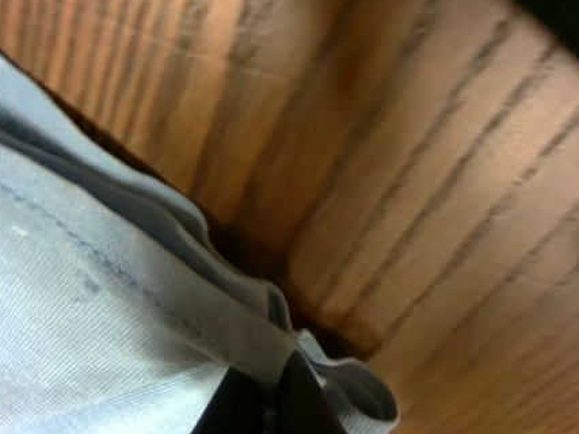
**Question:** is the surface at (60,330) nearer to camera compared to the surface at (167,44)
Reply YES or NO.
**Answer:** NO.

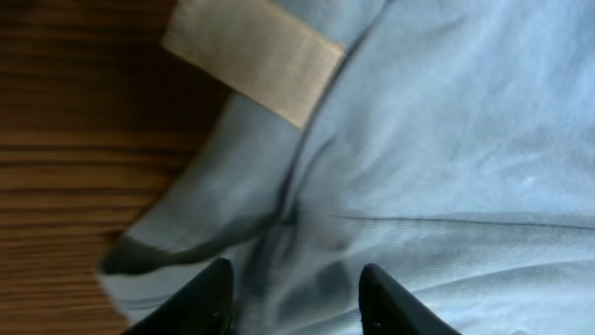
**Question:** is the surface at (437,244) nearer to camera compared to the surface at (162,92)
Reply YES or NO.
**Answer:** NO.

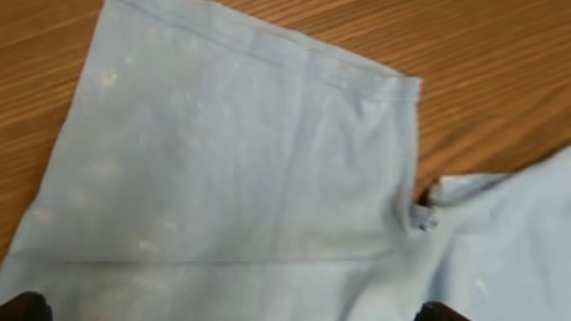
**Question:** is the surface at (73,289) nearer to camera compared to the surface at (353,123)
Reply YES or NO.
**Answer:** YES.

